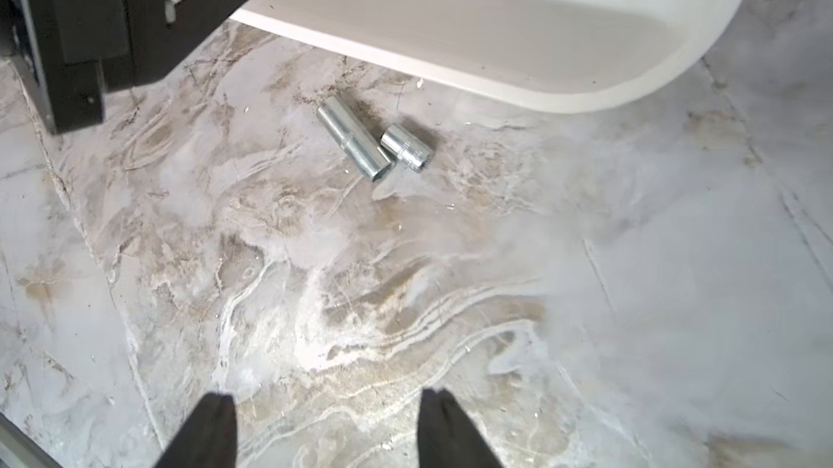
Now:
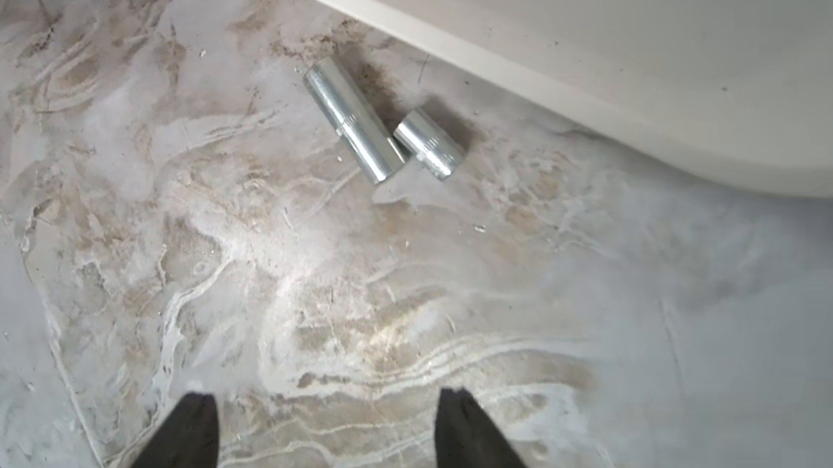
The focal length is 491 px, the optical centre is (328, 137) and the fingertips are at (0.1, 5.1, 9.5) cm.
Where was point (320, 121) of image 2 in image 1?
[331, 145]
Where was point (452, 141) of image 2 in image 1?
[421, 143]
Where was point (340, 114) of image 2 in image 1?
[342, 134]
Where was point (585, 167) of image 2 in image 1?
[516, 150]
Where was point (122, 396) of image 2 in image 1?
[187, 395]
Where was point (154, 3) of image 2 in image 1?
[211, 80]
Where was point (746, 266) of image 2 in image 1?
[636, 204]
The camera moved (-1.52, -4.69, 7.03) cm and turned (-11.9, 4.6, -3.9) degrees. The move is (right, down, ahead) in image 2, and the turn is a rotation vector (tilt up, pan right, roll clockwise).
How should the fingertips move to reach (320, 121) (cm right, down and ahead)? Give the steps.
Match in image 1: (331, 145)
Lens distortion: small
Corrected for the turn = (331, 145) rotated by (11.9, -4.6, 3.9) degrees = (294, 41)
Shift in y = 41 - 121 = -80 px
Pixels from centre = 41 - 137 = -96 px
Depth = (focal length * move down - pixels from centre * move ahead) / shift = (491 * (-4.69) - (-96) * 7.03) / (-80) = (-2302.79 - (-674.88)) / (-80) = -1627.91 / (-80) = 20.3 cm
Right of the camera = (x - centre x) * depth / focal length = (320 - 328) * 20.3 / 491 = -0.3 cm
Down from the camera = (y - centre y) * depth / focal length = (121 - 137) * 20.3 / 491 = -0.7 cm
From the fingertips = (right, down, depth) - fingertips = (-0.3, -0.7, 20.3) - (0.1, 5.1, 9.5) = (-0.4, -5.8, 10.8) cm
Between the fingers? no
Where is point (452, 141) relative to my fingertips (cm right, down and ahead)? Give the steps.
Match in image 1: (421, 143)
Lens distortion: small
Corrected for the turn = (421, 143) rotated by (11.9, -4.6, 3.9) degrees = (385, 45)
Shift in y = 45 - 141 = -96 px
Pixels from centre = 45 - 137 = -92 px
Depth = (focal length * move down - pixels from centre * move ahead) / shift = (491 * (-4.69) - (-92) * 7.03) / (-96) = (-2302.79 - (-646.76)) / (-96) = -1656.03 / (-96) = 17.3 cm
Right of the camera = (x - centre x) * depth / focal length = (452 - 328) * 17.3 / 491 = 4.4 cm
Down from the camera = (y - centre y) * depth / focal length = (141 - 137) * 17.3 / 491 = 0.1 cm
From the fingertips = (right, down, depth) - fingertips = (4.4, 0.1, 17.3) - (0.1, 5.1, 9.5) = (4.3, -5.0, 7.8) cm
Between the fingers? no
